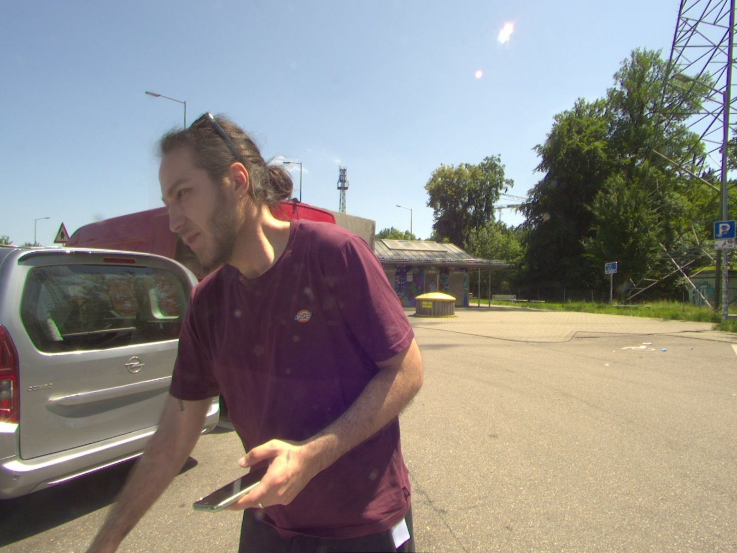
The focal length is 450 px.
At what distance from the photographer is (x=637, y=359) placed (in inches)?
376

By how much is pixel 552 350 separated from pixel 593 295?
139ft

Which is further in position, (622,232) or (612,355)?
(622,232)

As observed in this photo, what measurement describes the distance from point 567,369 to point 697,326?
12404mm

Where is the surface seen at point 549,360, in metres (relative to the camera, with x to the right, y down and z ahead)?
(3.80, 1.70, 9.44)

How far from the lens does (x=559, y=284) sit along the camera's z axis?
172ft

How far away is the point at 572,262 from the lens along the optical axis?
4918 centimetres

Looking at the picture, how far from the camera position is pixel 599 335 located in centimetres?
1450

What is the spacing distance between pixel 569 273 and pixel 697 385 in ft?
148

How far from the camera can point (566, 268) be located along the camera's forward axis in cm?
5065

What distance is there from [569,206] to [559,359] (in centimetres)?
4360

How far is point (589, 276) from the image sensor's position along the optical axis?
48.0 m

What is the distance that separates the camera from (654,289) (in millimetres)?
47158

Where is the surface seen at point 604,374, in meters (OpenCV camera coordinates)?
(4.10, 1.65, 7.78)

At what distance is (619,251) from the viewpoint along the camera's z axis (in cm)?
3095

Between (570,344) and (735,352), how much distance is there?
3600 millimetres

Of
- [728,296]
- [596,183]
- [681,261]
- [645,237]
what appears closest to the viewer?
[645,237]

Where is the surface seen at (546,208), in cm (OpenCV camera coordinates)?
(2148, -778, 5428)

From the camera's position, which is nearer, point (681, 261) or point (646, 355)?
point (646, 355)

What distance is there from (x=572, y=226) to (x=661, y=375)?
44473 mm

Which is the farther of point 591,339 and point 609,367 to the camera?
point 591,339

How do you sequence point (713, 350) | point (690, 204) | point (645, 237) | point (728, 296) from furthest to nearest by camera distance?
1. point (690, 204)
2. point (728, 296)
3. point (645, 237)
4. point (713, 350)

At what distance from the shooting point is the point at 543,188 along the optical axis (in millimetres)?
52164
